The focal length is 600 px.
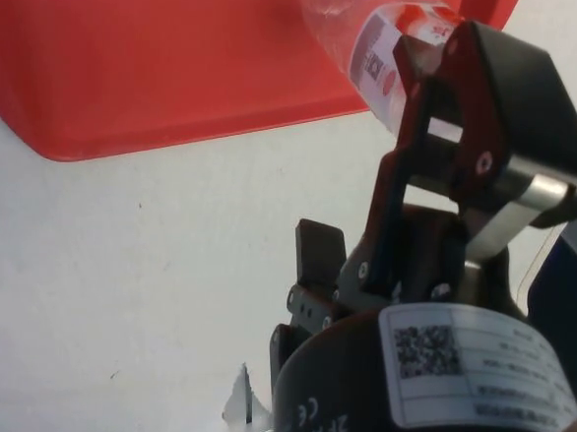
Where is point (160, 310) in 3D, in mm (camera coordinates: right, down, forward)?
(-131, 96, 610)

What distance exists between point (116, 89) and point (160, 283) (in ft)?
0.73

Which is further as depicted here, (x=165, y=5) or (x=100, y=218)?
(x=100, y=218)

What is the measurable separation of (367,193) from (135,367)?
1.046 ft

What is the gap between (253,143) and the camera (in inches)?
19.88

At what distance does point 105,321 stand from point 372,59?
1.307ft

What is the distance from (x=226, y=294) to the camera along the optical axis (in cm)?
63.1

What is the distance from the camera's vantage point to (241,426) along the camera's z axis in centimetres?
83.5

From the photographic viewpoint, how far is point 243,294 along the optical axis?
0.64m

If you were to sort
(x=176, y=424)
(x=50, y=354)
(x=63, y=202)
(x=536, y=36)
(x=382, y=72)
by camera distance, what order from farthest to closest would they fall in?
1. (x=176, y=424)
2. (x=50, y=354)
3. (x=536, y=36)
4. (x=63, y=202)
5. (x=382, y=72)

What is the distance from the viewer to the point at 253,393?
0.77 meters

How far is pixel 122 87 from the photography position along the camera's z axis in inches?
16.79

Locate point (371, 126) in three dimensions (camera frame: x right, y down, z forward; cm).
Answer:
(7.5, -8.0, 53.7)

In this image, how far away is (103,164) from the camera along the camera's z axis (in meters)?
0.47

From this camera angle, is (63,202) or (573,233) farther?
(573,233)

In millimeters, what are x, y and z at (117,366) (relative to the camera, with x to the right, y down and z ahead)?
(-185, 163, 650)

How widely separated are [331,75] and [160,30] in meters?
0.14

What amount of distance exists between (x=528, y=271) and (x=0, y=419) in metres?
0.67

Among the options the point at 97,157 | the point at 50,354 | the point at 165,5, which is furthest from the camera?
the point at 50,354

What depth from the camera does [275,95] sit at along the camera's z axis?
475 mm

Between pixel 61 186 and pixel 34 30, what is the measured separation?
0.13 metres

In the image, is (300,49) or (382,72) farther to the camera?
(300,49)

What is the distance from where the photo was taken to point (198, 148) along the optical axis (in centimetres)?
48.9
